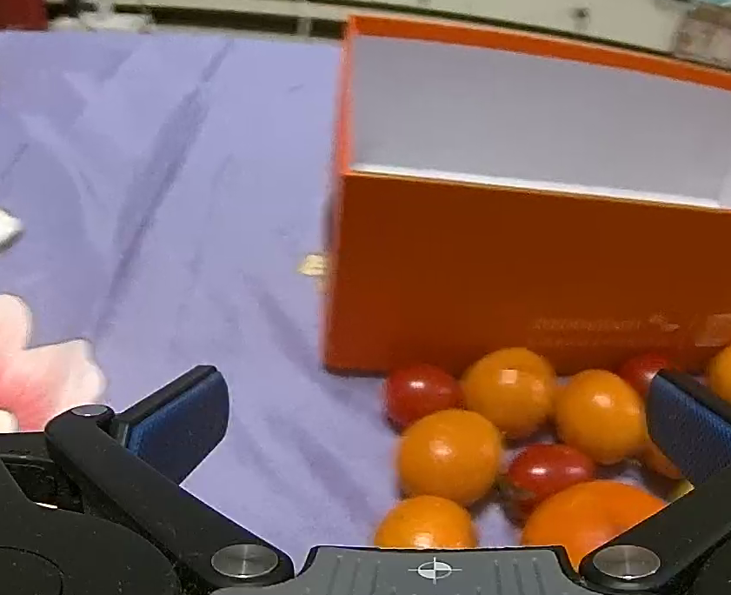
Could you estimate how much farther the point at [713, 48] is from the camera than the point at [246, 248]? Give it in mm. Digits only.

1119

Determine whether the point at [445, 108] or the point at [447, 0] is closer to the camera.

point at [445, 108]

What's the distance to the point at [170, 307] from the camera position? Give it in mm. Digits only.

312

I'm checking: the point at [342, 504] further than 300 mm from the camera?

No

If I'm looking through this camera, how far away is the point at [641, 202]? Give it in mm. Digits only.

233

I'm wondering how far the point at [641, 202] is from the point at [170, 307]. Give it in mm. Digits only.

222

